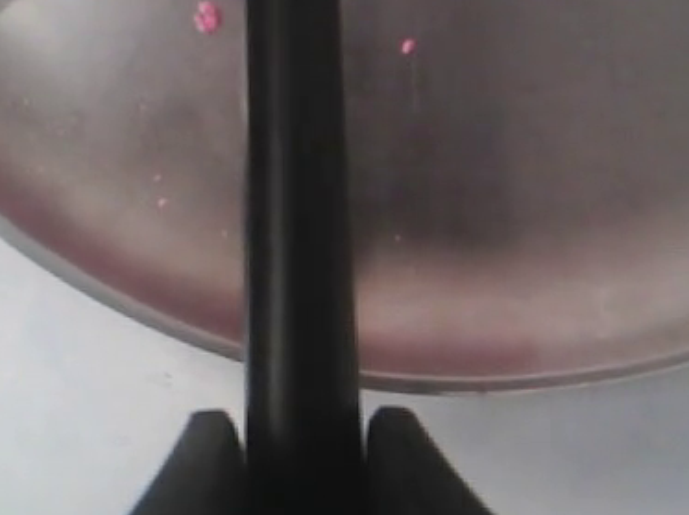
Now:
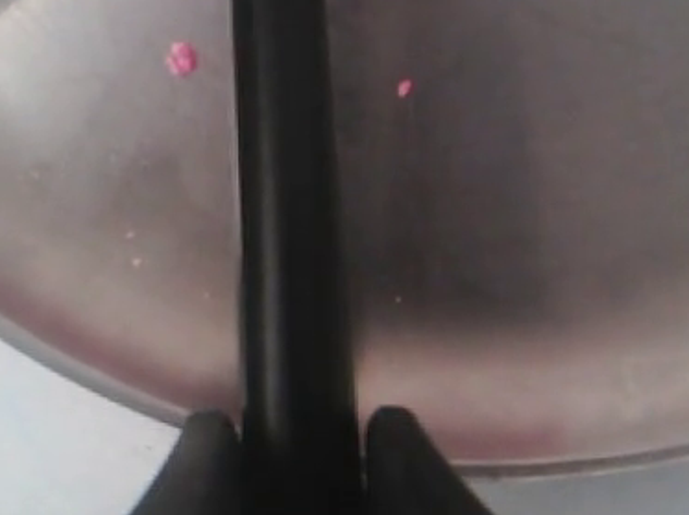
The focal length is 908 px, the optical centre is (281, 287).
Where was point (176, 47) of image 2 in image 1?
[203, 5]
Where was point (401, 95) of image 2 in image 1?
[405, 52]
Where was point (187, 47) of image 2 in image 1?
[213, 6]
